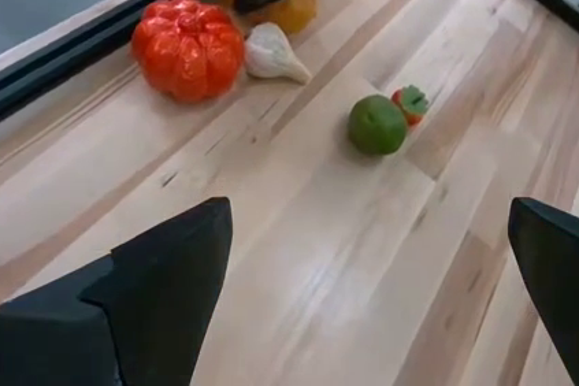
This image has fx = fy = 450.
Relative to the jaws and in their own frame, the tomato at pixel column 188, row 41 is 11.5 cm left, 1.6 cm up and 22.0 cm forward.
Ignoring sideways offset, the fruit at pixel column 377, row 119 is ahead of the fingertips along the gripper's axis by 24.7 cm.
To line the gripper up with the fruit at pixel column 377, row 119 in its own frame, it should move 2.2 cm right and 4.9 cm down.
